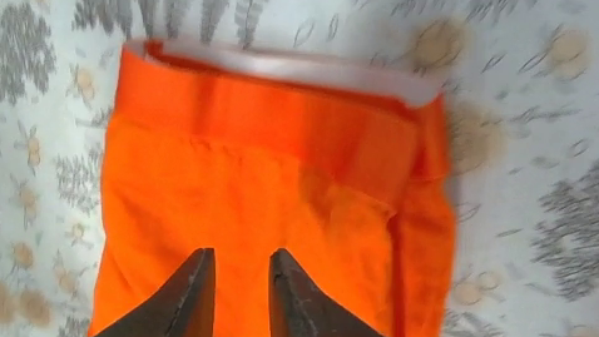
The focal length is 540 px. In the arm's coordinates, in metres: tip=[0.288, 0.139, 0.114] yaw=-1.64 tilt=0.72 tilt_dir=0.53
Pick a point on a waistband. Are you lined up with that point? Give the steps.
Waistband: at (336, 113)
Going straight down, the gripper lands at: (335, 177)
Gap right in the picture ≈ -0.002 m
Gap up in the picture ≈ 0.026 m
Picture right, in the arm's axes = (cos(yaw), sin(yaw)) = (cos(-1.64), sin(-1.64)) = (-0.069, -0.998)
Picture up, in the arm's axes = (-sin(yaw), cos(yaw)) = (0.998, -0.069)
Move = gap right × picture right + gap up × picture up = -0.002 × (-0.069, -0.998) + 0.026 × (0.998, -0.069) = (0.026, 0.000) m
Target = tip + move = (0.288, 0.139) + (0.026, 0.000) = (0.314, 0.139) m
Distance to move = √(0.026² + 0.000²) = 0.026 m
Lined up (within 0.02 m)? 0.026 ≥ 0.02, so no
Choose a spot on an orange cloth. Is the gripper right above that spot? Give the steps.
Orange cloth: at (262, 164)
Going straight down, the gripper lands at: (335, 177)
Gap right in the picture ≈ -0.036 m
Gap up in the picture ≈ 0.001 m
Picture right, in the arm's axes = (cos(yaw), sin(yaw)) = (cos(-1.64), sin(-1.64)) = (-0.069, -0.998)
Picture up, in the arm's axes = (-sin(yaw), cos(yaw)) = (0.998, -0.069)
Move = gap right × picture right + gap up × picture up = -0.036 × (-0.069, -0.998) + 0.001 × (0.998, -0.069) = (0.003, 0.036) m
Target = tip + move = (0.288, 0.139) + (0.003, 0.036) = (0.291, 0.175) m
Distance to move = √(0.003² + 0.036²) = 0.036 m
Lined up (within 0.02 m)? 0.036 ≥ 0.02, so no
